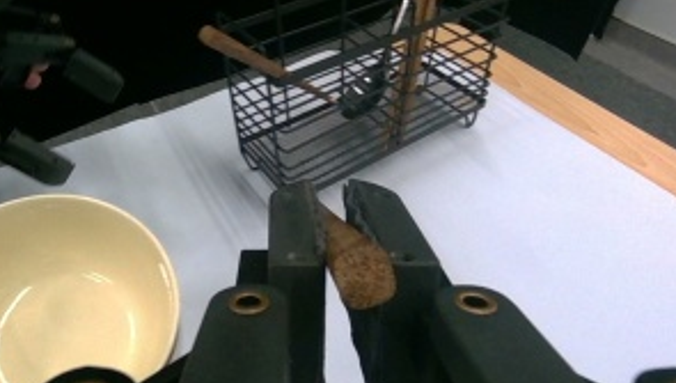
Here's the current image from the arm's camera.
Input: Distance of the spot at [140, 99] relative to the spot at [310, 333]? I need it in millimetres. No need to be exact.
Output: 1380 millimeters.
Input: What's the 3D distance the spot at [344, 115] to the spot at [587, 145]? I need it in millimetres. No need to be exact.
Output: 210 millimeters.
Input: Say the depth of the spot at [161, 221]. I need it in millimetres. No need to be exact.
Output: 377 millimeters.
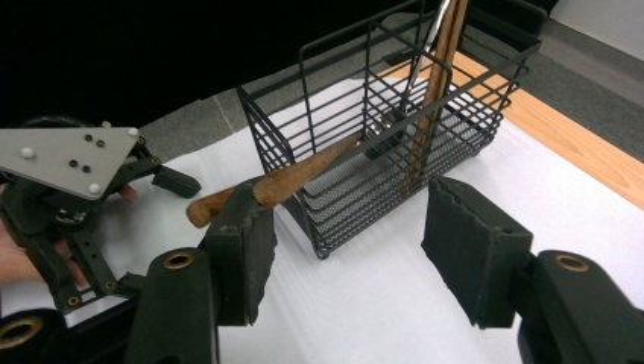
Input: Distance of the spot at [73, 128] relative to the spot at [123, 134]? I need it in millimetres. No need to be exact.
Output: 32 millimeters.
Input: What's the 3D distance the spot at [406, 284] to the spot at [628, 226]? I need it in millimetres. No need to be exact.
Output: 202 millimeters.
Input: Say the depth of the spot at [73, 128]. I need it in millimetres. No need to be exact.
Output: 219 millimeters.
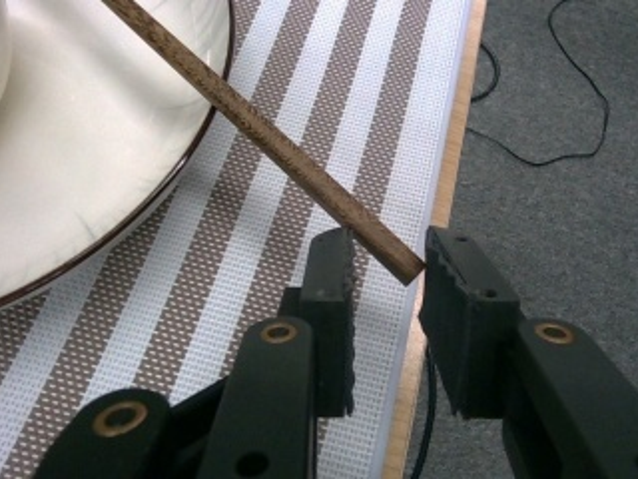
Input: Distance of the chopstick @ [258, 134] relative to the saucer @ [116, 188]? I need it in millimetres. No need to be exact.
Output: 62 millimeters.
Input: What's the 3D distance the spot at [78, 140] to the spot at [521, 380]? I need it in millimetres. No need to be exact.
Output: 145 millimeters.
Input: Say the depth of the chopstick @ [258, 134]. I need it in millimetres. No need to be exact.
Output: 98 millimeters.
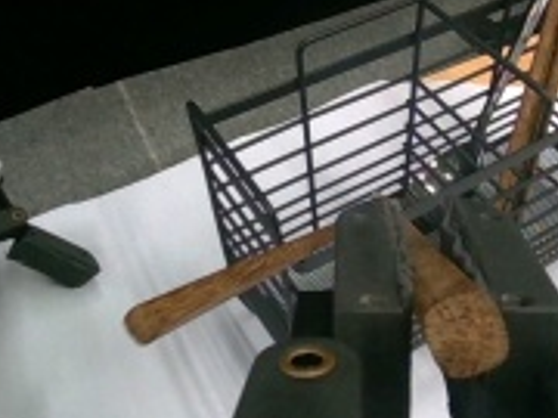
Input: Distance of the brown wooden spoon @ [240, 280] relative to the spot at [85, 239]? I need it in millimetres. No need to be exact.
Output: 251 millimeters.
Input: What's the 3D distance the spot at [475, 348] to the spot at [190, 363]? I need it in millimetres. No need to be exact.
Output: 276 millimeters.
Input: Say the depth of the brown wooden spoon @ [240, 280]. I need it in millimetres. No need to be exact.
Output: 161 millimeters.
